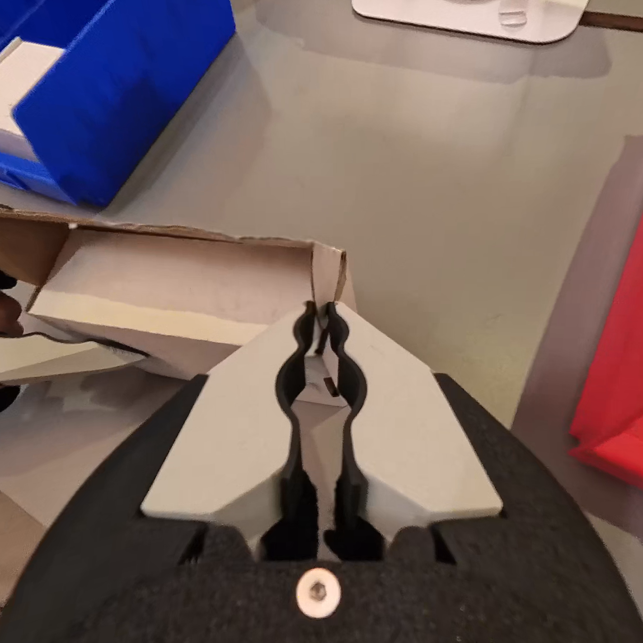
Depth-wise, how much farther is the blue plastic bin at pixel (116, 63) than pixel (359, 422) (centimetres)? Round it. 24 centimetres
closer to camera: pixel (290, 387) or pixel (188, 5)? pixel (290, 387)
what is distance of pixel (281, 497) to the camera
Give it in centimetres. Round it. 7 centimetres
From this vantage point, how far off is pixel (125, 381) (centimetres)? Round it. 27 centimetres
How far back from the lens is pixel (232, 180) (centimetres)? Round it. 34 centimetres
